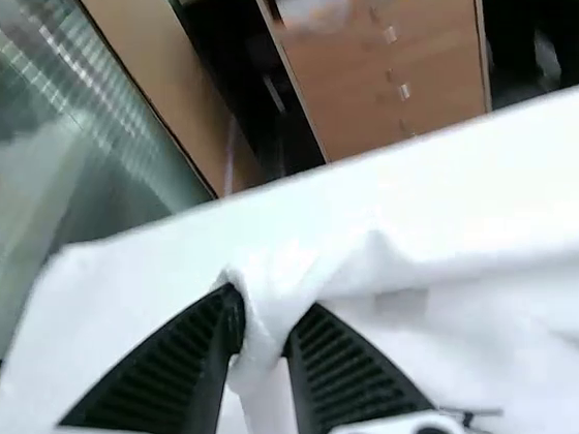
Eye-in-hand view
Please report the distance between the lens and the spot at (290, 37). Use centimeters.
127.7 cm
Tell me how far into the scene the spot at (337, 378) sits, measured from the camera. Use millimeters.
93 mm
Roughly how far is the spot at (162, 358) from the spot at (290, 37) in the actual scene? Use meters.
1.291 m
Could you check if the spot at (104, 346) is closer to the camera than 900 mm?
yes
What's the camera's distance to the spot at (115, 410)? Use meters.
0.082 m
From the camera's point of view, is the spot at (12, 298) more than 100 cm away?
no
